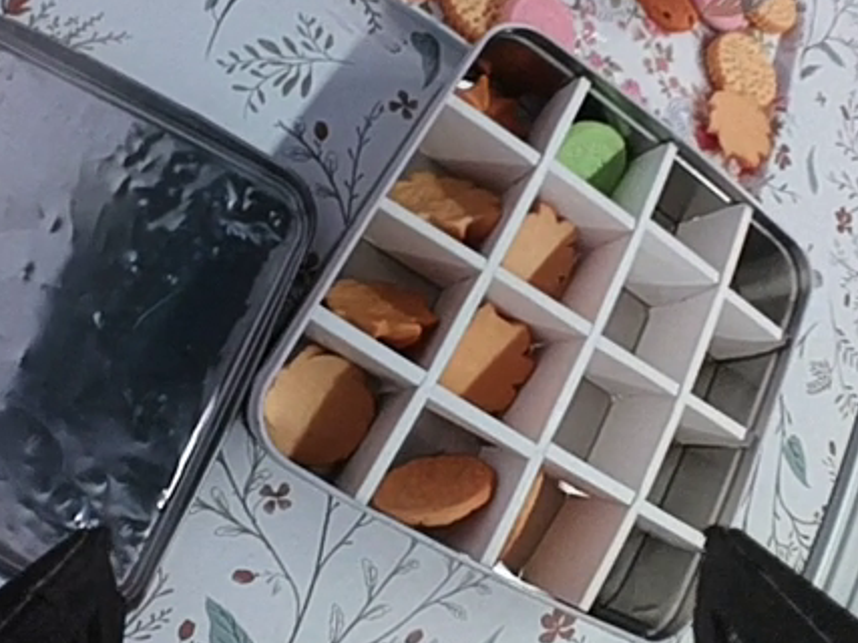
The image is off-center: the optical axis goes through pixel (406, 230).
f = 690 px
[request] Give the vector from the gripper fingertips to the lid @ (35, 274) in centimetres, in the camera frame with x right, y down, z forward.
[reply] (-13.7, -3.5, 13.4)
